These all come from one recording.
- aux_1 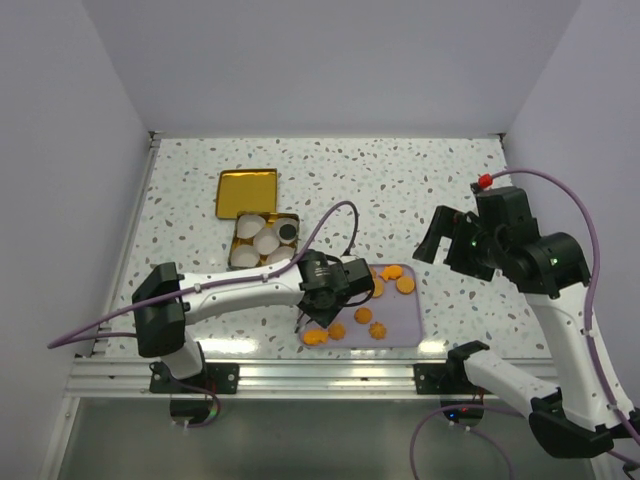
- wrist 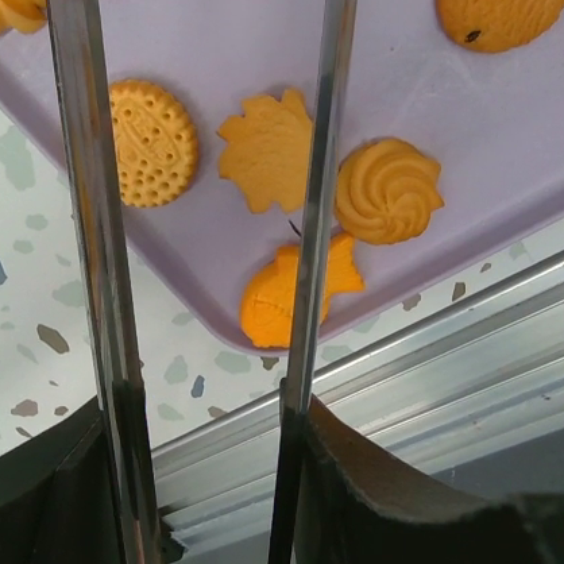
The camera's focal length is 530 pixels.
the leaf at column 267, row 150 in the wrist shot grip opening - 0.031 m
